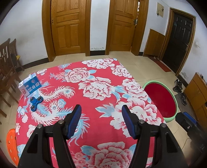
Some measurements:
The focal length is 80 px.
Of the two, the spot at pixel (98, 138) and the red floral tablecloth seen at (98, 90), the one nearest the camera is the spot at pixel (98, 138).
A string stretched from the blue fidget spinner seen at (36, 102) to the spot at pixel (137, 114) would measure 37 cm.
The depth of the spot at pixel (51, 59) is 149 cm.
